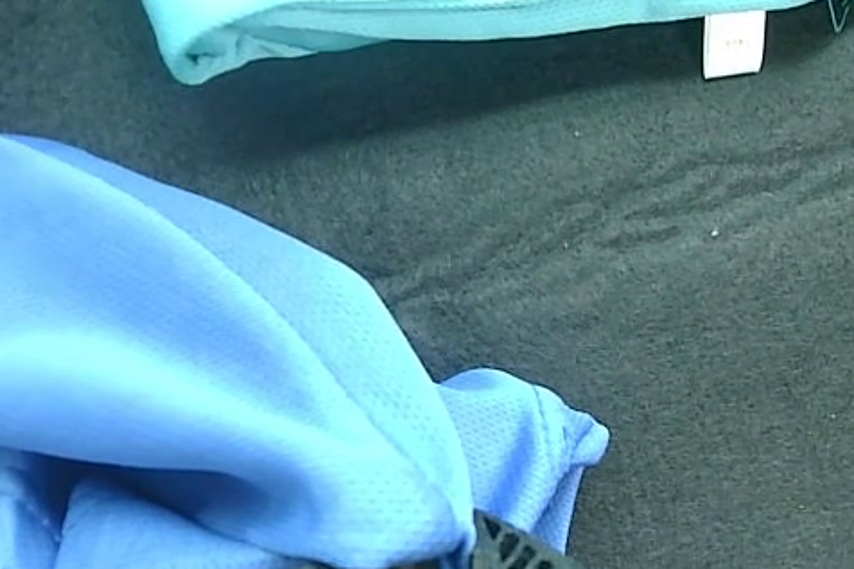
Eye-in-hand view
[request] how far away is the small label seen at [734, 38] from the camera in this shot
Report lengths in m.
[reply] It's 0.190 metres away.
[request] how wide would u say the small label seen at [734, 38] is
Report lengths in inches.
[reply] It's about 0.6 inches across.
